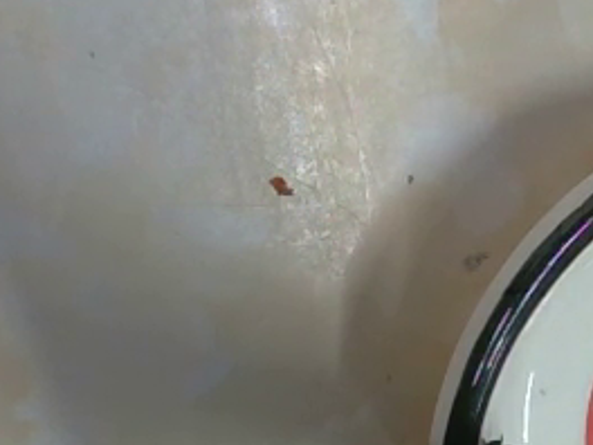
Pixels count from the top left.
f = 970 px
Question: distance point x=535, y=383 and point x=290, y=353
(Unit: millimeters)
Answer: 44

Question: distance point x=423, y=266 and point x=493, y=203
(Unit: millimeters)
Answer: 14

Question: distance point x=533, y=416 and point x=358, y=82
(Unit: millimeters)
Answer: 67

